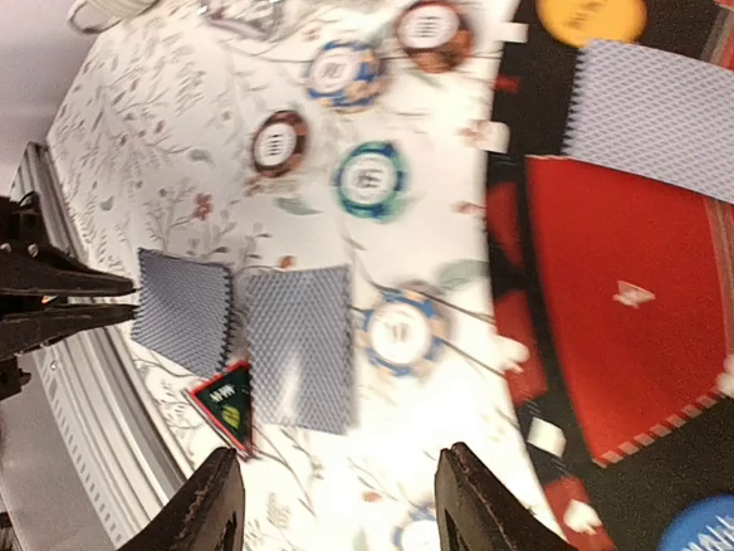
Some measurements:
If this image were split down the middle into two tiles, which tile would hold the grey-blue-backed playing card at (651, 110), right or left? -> Right.
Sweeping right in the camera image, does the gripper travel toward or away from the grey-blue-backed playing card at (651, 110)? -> Toward.
